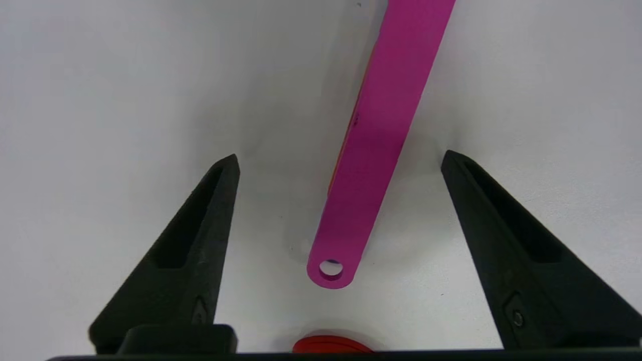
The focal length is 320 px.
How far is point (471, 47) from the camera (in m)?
0.11
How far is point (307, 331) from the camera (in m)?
0.15
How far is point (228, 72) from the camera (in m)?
0.12
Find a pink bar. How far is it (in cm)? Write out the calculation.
Pixel: (373, 151)
Edge pixels: (347, 129), (402, 148)
Size in pixels = √((402 - 347)² + (148 - 129)²) = 58 px
True size ≈ 2.1 cm
Distance from the camera = focal length × true size / size in pixels = 320 × 2.1 / 58 = 11.6 cm
